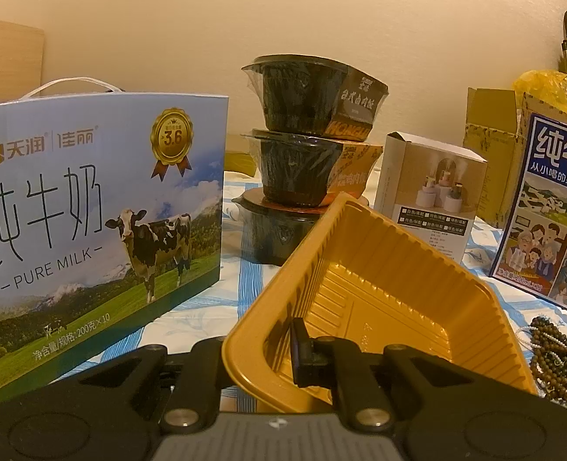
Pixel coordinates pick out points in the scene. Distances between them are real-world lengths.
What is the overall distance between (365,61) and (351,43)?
87 mm

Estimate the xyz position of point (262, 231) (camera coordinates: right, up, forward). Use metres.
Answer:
(-0.025, -0.001, 0.397)

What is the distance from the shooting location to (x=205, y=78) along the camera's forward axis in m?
1.05

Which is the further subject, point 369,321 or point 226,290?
point 226,290

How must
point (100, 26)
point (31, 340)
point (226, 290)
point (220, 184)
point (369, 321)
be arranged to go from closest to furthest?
1. point (31, 340)
2. point (369, 321)
3. point (220, 184)
4. point (226, 290)
5. point (100, 26)

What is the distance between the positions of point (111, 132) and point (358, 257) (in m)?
0.26

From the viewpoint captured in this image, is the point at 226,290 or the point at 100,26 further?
the point at 100,26

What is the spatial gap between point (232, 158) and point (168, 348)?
69.1cm

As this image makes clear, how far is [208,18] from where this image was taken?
964 mm

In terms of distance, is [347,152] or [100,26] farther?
[100,26]

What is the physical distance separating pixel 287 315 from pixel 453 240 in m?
0.38

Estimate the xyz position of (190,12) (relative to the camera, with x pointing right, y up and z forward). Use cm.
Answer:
(-32.5, 78.5, 94.3)

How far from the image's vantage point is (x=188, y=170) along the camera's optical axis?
27.3cm

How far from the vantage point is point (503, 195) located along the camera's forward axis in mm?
760

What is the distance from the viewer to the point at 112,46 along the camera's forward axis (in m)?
0.95

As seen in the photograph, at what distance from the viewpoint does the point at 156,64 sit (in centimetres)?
100.7

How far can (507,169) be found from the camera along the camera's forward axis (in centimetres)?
73.9

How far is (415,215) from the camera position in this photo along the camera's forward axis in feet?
1.41

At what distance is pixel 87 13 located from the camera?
871 millimetres

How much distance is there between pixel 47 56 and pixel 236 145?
2.963 feet

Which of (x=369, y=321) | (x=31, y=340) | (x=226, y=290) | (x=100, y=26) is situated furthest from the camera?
(x=100, y=26)

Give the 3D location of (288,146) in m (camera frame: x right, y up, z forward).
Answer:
(0.006, 0.093, 0.356)

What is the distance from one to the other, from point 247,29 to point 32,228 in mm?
1101
